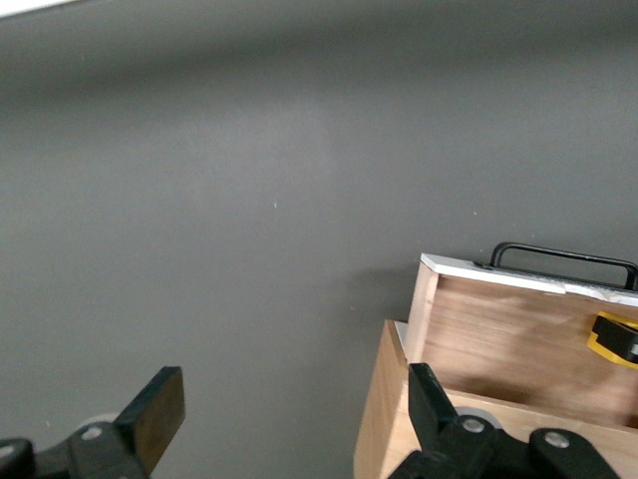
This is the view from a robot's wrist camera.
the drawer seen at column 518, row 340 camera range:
486mm.
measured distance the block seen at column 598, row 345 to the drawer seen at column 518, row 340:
88mm.
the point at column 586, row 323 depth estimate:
474mm.
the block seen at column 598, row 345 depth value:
461mm.
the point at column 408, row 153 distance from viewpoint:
571mm.
